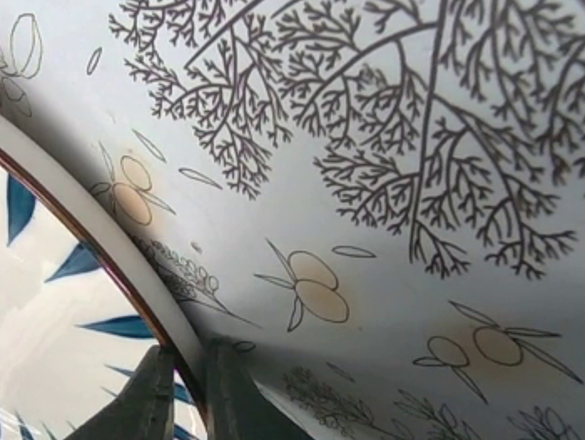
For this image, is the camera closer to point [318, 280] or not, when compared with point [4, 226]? Yes
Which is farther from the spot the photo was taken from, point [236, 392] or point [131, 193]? Point [131, 193]
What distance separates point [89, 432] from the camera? 3 in
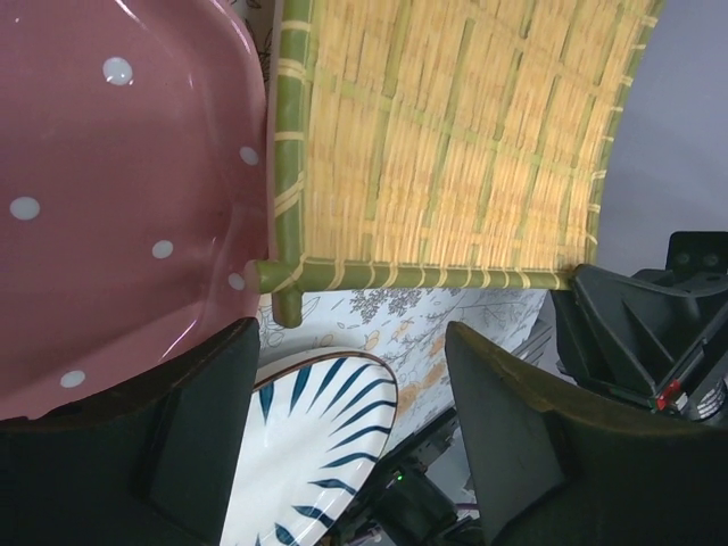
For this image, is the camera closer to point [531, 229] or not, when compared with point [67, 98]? No
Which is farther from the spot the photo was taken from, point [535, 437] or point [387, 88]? Point [387, 88]
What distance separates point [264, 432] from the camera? 9 in
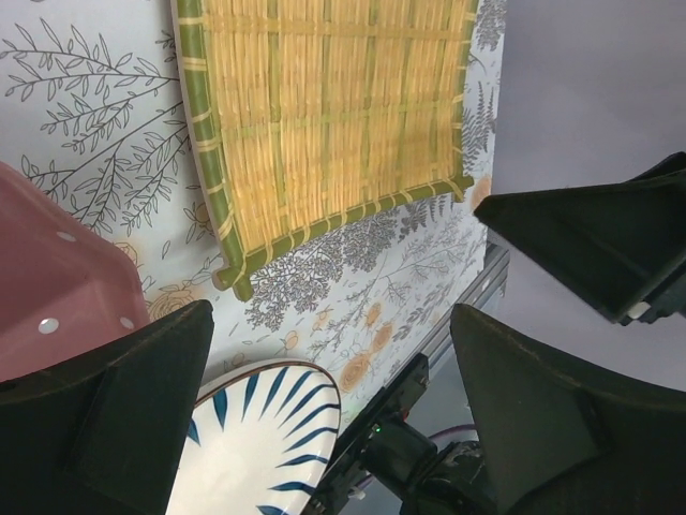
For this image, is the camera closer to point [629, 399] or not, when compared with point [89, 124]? Yes
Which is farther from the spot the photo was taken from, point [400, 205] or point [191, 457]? Point [400, 205]
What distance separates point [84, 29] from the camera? 5 in
